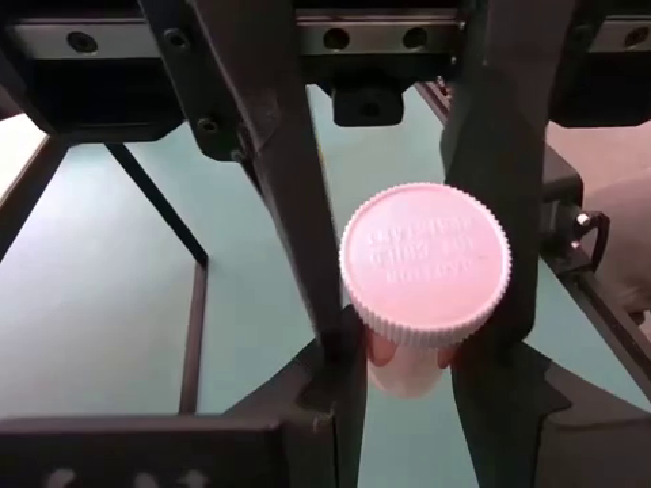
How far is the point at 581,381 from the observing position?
6.4 centimetres

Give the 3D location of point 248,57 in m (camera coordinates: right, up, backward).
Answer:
(-0.014, 0.034, -0.081)

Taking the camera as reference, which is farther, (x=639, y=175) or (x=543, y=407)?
(x=639, y=175)

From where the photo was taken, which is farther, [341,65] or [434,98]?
[434,98]

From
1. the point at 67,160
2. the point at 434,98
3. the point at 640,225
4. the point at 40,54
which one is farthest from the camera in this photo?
the point at 67,160

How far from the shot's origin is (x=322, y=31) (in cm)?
10.1

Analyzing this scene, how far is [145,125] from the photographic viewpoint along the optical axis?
0.123m

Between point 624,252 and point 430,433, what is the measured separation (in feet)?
1.591

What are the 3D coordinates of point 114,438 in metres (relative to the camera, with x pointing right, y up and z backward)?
(-0.017, -0.016, -0.037)

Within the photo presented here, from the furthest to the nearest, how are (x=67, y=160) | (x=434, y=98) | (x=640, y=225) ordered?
1. (x=67, y=160)
2. (x=640, y=225)
3. (x=434, y=98)

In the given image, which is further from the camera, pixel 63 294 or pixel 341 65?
pixel 63 294

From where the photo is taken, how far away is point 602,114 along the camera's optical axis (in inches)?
4.98

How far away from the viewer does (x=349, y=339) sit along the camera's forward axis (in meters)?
0.081

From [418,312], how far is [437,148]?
0.350 meters

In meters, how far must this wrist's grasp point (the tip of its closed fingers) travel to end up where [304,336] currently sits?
0.183

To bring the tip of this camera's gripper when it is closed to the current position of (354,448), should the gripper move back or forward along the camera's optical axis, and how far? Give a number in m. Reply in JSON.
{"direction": "back", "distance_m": 0.029}

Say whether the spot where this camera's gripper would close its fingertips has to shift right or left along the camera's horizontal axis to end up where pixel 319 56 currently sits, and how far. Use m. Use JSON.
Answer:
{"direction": "left", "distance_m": 0.022}

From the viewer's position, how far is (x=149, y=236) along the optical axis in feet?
1.398

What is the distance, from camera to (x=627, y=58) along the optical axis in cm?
11.2

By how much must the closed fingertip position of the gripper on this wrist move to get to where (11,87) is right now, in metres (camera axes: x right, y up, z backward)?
(-0.094, 0.057, -0.002)

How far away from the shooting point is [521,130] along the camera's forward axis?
82 millimetres

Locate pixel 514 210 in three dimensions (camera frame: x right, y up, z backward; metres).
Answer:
(0.035, 0.006, -0.078)

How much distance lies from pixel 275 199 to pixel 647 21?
10.5 cm

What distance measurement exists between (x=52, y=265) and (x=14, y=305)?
4.8 cm

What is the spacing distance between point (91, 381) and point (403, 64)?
0.307 m

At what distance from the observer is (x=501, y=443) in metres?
0.070

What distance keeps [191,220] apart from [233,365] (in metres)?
0.182
